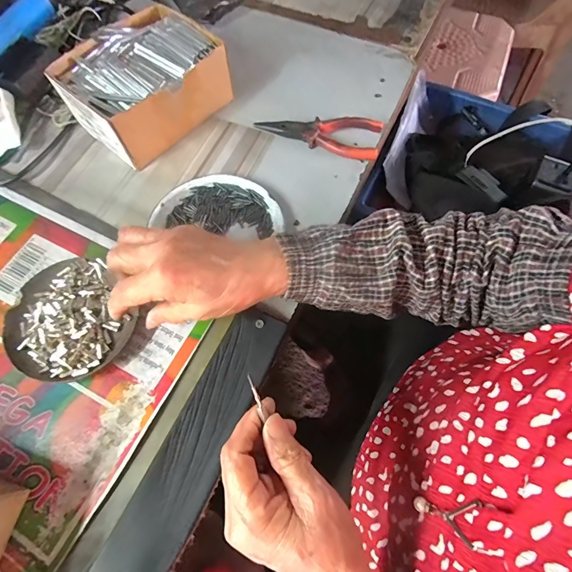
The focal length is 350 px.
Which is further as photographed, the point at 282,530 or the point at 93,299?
the point at 93,299

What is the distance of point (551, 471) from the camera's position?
196mm

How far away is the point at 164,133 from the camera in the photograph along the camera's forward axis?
1.304ft

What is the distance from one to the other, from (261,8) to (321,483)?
624 mm

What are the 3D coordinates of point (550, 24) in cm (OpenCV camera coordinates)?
(68.6, -67.8, 91.6)

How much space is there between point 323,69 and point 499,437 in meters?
0.460

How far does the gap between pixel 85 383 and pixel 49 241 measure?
0.161 metres

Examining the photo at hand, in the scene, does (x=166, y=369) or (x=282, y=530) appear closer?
(x=282, y=530)

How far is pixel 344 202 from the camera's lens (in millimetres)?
387

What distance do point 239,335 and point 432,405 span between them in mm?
186

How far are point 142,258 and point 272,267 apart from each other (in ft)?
0.314

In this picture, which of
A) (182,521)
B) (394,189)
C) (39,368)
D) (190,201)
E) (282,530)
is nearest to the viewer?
(282,530)

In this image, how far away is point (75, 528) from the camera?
0.265 m

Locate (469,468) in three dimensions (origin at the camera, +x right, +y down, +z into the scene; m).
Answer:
(0.129, 0.128, 0.248)

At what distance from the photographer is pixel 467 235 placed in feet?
0.982

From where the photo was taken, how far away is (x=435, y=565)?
240mm

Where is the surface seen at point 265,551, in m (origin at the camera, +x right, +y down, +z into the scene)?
(-0.011, 0.148, 0.197)

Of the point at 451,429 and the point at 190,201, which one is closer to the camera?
the point at 451,429

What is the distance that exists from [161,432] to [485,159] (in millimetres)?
734

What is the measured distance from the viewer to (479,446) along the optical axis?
24.7cm

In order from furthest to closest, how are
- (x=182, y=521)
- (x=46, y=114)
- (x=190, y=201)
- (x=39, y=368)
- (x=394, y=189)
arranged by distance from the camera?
(x=394, y=189) > (x=46, y=114) > (x=190, y=201) > (x=39, y=368) > (x=182, y=521)

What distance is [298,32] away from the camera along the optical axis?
1.630 feet

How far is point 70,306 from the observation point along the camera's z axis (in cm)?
31.2
